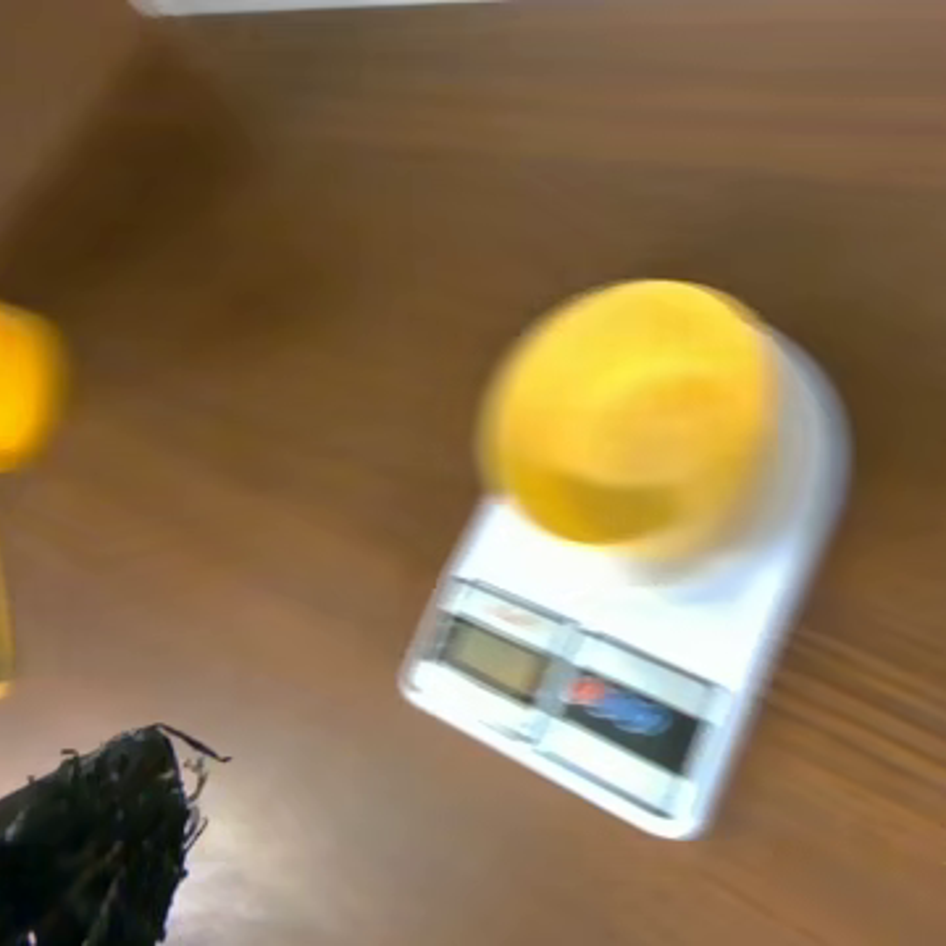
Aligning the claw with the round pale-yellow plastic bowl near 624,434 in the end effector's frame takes 1.0 cm right and 7.4 cm down.
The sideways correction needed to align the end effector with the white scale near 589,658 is 0.5 cm left.
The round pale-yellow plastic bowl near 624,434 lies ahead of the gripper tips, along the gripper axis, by 28.6 cm.
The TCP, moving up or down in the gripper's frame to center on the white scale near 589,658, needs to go 15.4 cm down.
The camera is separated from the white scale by 36.7 cm.
